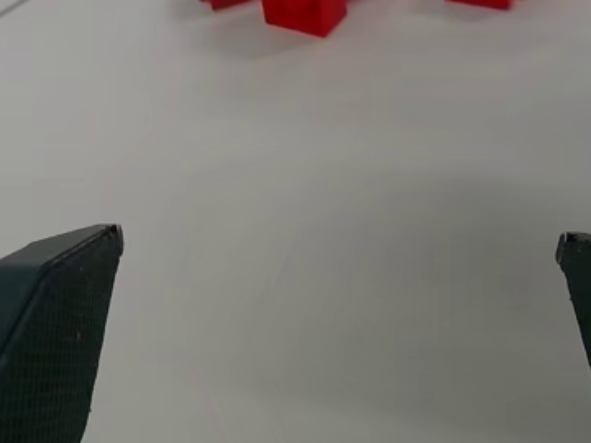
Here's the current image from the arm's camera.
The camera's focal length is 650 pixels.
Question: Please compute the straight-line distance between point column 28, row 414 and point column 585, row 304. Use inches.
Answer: 3.0 inches

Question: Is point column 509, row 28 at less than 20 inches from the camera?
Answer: Yes

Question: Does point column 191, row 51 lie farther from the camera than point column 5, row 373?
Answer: Yes

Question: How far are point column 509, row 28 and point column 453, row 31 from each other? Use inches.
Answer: 0.9 inches

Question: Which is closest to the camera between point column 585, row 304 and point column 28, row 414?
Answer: Point column 28, row 414

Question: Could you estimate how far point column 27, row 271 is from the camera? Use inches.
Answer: 2.9 inches

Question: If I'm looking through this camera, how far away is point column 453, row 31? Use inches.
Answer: 10.2 inches

